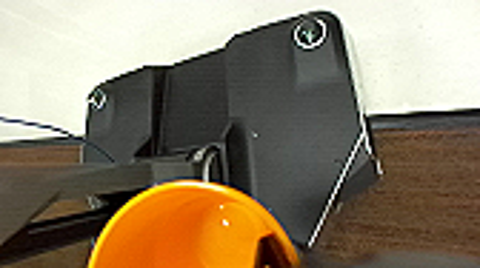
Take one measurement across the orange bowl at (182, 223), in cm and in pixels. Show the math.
True size: about 9.1 cm
Edge pixels: (107, 223), (278, 223)
Apparent size = 278 - 107 = 171 px
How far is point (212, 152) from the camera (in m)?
0.422
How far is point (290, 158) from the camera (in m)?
0.427
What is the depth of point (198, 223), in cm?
16.2
